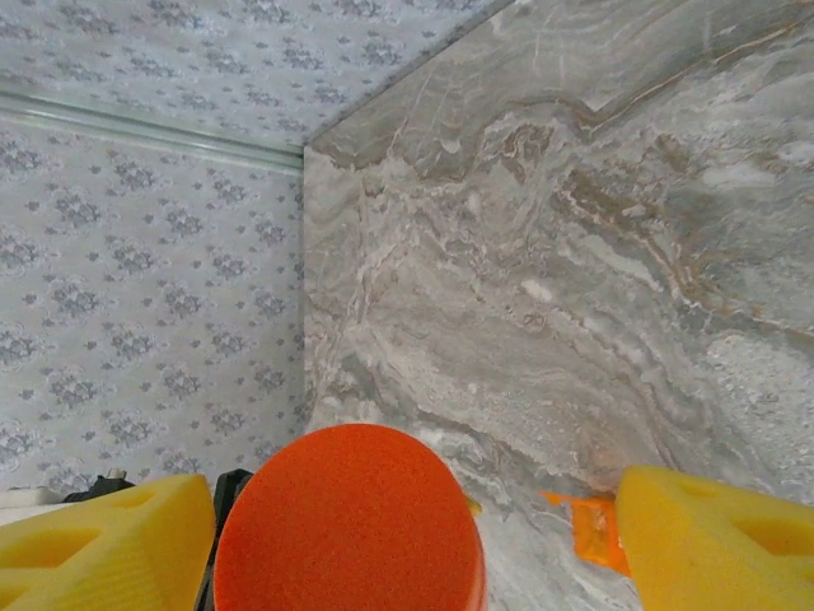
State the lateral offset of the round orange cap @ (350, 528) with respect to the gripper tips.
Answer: Left: 1.2 centimeters.
